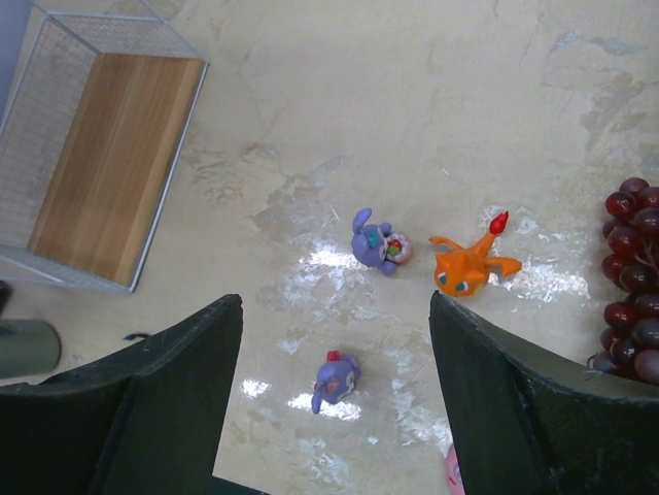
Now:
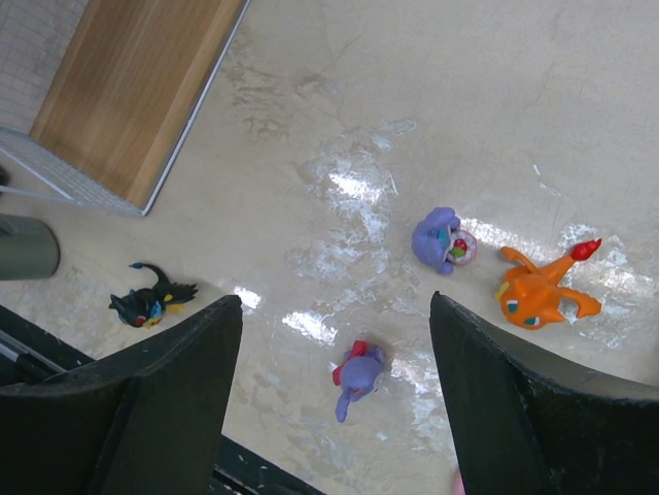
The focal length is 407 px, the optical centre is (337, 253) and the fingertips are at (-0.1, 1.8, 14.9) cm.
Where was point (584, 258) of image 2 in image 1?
[500, 230]
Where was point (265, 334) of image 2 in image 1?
[251, 371]
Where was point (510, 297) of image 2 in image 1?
[439, 271]
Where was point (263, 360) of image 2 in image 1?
[253, 396]
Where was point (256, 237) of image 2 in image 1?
[230, 286]
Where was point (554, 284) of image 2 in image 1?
[481, 257]
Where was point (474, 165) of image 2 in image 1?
[395, 181]
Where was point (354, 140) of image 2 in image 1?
[296, 186]
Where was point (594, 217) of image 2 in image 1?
[501, 196]
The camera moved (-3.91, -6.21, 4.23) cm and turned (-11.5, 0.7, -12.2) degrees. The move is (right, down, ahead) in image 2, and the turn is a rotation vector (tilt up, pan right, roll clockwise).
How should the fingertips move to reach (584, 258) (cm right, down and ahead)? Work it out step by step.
In image 1: (500, 230)
Lens distortion: small
Corrected for the turn = (500, 230) rotated by (11.5, -0.7, 12.2) degrees = (508, 183)
Shift in x = 508 - 584 = -76 px
Pixels from centre = 508 - 337 = 171 px
Depth = (focal length * move right - pixels from centre * move ahead) / shift = (407 * (-3.91) - 171 * 4.23) / (-76) = (-1591.37 - 723.33) / (-76) = -2314.7 / (-76) = 30.5 cm
Right of the camera: about 18.8 cm
Down from the camera: about 0.3 cm
From the fingertips = (right, down, depth) - fingertips = (18.8, 0.3, 30.5) - (-0.1, 1.8, 14.9) = (18.9, -1.5, 15.6) cm
Between the fingers? no
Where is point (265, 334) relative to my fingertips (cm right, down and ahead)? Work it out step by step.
In image 1: (251, 371)
Lens distortion: small
Corrected for the turn = (251, 371) rotated by (11.5, -0.7, 12.2) degrees = (235, 267)
Shift in y = 267 - 334 = -67 px
Pixels from centre = 267 - 253 = 14 px
Depth = (focal length * move down - pixels from centre * move ahead) / shift = (407 * (-6.21) - 14 * 4.23) / (-67) = (-2527.47 - 59.22) / (-67) = -2586.69 / (-67) = 38.6 cm
Right of the camera = (x - centre x) * depth / focal length = (265 - 337) * 38.6 / 407 = -6.8 cm
Down from the camera = (y - centre y) * depth / focal length = (334 - 253) * 38.6 / 407 = 7.7 cm
From the fingertips = (right, down, depth) - fingertips = (-6.8, 7.7, 38.6) - (-0.1, 1.8, 14.9) = (-6.7, 5.9, 23.7) cm
Between the fingers? no
